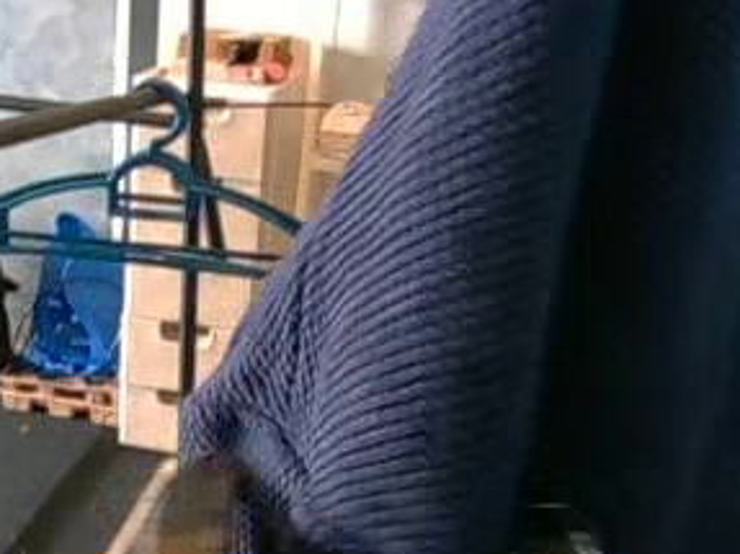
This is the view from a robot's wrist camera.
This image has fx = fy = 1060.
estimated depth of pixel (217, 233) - 97.4 cm
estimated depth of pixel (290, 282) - 8.9 cm
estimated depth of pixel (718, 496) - 10.0 cm
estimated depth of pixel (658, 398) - 9.9 cm
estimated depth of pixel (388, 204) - 7.8 cm
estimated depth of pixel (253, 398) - 8.9 cm
